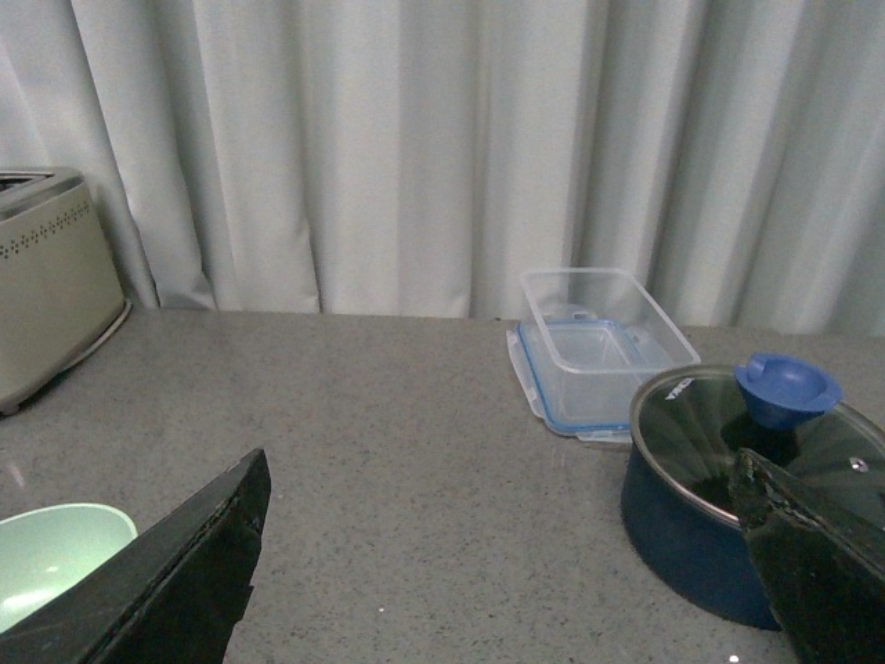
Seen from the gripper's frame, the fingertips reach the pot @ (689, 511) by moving 0.142 metres to the right, 0.190 metres down and 0.162 metres forward.
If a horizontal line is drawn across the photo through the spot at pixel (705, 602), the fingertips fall above it.
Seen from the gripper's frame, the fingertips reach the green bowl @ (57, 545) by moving 0.263 metres to the left, 0.229 metres down and 0.167 metres forward.
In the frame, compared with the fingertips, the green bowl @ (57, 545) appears lower.
